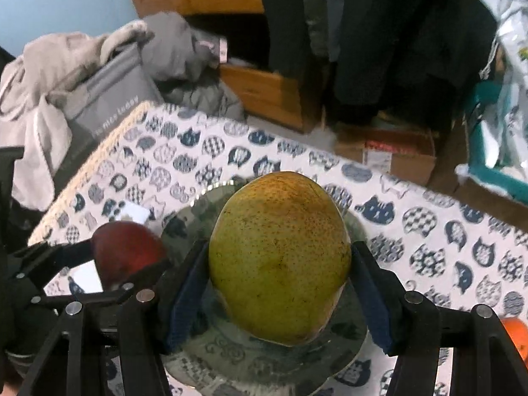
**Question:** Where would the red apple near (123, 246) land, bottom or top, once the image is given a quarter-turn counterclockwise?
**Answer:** Bottom

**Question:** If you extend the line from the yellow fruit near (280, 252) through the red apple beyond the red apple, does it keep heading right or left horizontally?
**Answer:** Left

